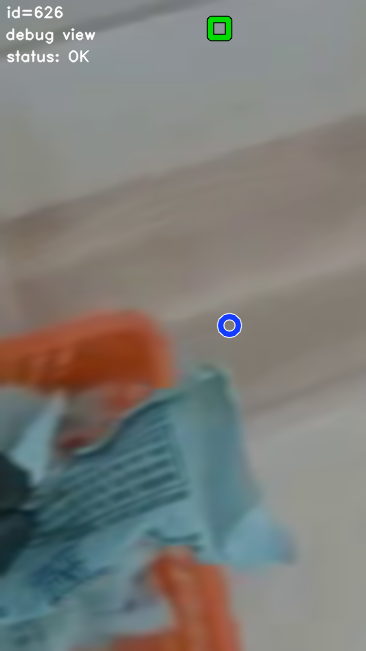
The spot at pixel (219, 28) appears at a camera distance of 0.254 m.
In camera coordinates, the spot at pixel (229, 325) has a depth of 0.251 m.
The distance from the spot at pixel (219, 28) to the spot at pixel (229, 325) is 0.089 m.
